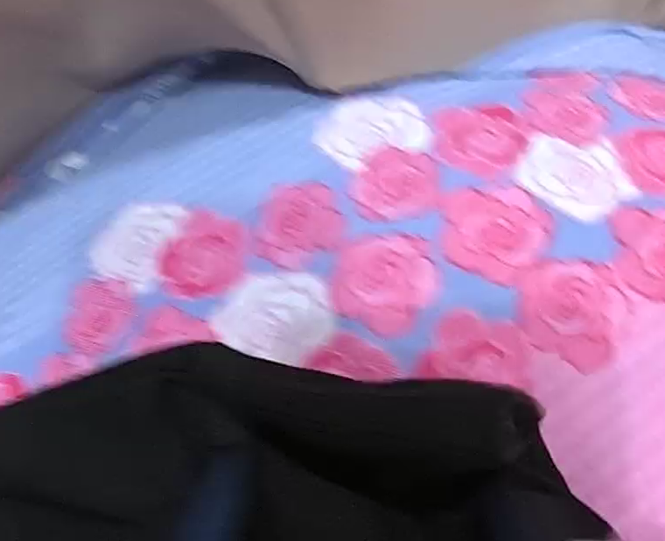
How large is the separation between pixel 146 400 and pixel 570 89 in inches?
7.02

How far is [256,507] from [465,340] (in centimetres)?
6.9

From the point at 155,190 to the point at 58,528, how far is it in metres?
0.12

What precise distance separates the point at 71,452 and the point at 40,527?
0.03 m

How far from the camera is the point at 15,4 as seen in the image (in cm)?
13.9

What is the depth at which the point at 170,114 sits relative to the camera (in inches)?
8.66

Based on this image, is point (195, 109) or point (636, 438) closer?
point (636, 438)

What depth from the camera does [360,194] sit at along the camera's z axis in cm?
17.3

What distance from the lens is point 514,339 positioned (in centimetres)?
13.5

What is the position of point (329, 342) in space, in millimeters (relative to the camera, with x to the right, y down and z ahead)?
(-1, 20, 148)

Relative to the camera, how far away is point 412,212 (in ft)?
0.54

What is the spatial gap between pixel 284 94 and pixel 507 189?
3.85 inches

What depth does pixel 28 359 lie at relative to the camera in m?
0.17

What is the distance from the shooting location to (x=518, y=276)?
145mm

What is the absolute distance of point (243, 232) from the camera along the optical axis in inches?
6.89

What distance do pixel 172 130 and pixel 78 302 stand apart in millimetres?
82

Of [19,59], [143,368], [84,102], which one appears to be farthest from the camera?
[84,102]

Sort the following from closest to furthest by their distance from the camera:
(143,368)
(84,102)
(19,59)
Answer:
(143,368) < (19,59) < (84,102)

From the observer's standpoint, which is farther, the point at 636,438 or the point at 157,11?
the point at 157,11

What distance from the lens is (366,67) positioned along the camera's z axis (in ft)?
0.61

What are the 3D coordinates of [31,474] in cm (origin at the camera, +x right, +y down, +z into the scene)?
(-8.8, 5.7, 12.9)

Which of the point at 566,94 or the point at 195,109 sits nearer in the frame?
the point at 566,94

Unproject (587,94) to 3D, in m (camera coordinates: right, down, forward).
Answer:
(0.095, -0.068, 0.178)
